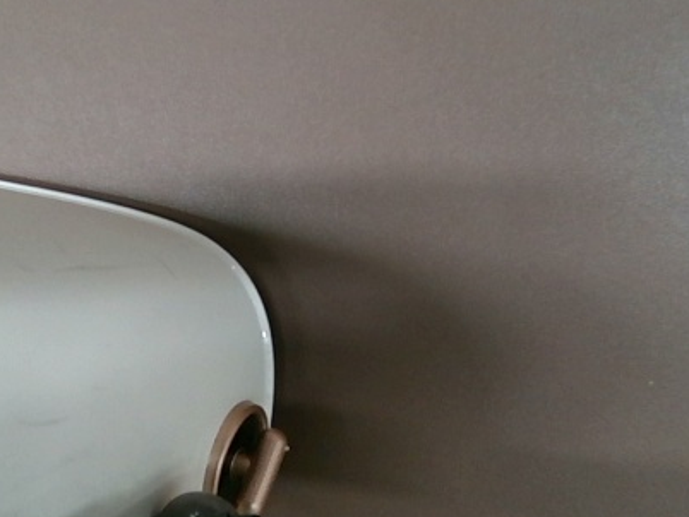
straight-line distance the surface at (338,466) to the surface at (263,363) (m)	0.052
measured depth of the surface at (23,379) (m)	0.125
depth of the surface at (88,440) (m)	0.134
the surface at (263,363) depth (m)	0.224
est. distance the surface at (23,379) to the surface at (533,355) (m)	0.157
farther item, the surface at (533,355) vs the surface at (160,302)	surface at (533,355)
